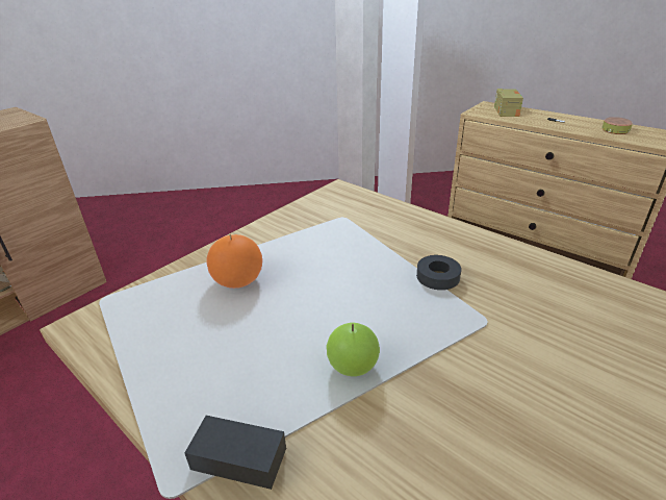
Q1. From the camera, how far is pixel [664, 378]? Use inches.
A1. approx. 21.2 in

Q2. Please tell me whether pixel [347, 350] or the block seen at [236, 451] is farther from the camera.
A2. pixel [347, 350]

Q3. How far away from the viewer does pixel [432, 267] sit? Use inches.
A3. approx. 28.3 in

Q4. Which is closer to where the photo was taken from, pixel [18, 417] or pixel [424, 396]?
A4. pixel [424, 396]

Q5. What's the 3D distance the block seen at [236, 451] to pixel [424, 396]? Use inches.
A5. approx. 8.6 in

